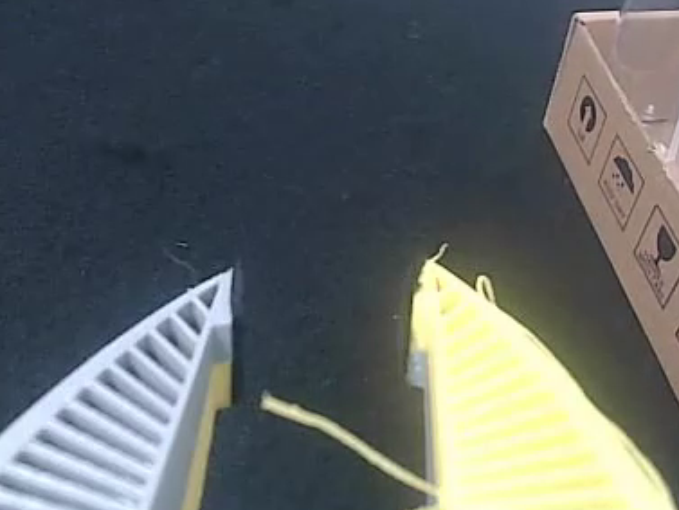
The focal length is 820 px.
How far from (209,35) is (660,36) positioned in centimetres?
20.4

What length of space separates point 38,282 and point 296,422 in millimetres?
99

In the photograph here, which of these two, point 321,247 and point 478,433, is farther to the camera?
point 321,247

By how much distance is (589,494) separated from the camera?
0.086m

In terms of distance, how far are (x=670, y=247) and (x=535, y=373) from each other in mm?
152

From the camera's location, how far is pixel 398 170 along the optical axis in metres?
0.320

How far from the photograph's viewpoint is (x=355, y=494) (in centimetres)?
23.2

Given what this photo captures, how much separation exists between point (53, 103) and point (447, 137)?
6.40 inches

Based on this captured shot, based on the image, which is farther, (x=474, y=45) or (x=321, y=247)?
(x=474, y=45)

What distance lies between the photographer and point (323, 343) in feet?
0.866

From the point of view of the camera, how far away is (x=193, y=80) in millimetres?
348

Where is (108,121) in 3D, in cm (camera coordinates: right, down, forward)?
(-9.3, -5.4, 32.5)

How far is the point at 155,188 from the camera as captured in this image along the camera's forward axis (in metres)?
0.303

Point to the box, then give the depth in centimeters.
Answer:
(660,245), 24.4 centimeters

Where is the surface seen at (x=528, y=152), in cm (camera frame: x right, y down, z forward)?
(7.7, -4.2, 33.2)

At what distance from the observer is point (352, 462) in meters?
0.238

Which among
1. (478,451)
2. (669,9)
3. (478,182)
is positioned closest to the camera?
(478,451)

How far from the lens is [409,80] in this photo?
0.359 metres
